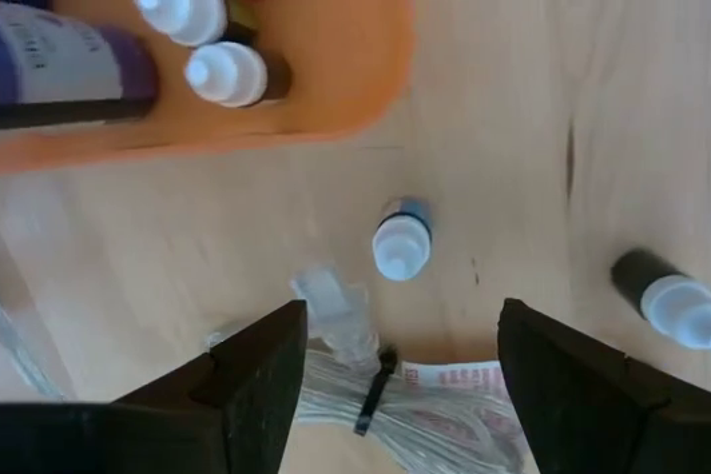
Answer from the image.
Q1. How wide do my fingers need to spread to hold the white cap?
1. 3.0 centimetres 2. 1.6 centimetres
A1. 2. 1.6 centimetres

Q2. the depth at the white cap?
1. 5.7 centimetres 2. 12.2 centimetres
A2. 2. 12.2 centimetres

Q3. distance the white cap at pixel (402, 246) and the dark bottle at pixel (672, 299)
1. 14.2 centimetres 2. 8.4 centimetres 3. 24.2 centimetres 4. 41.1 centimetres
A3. 2. 8.4 centimetres

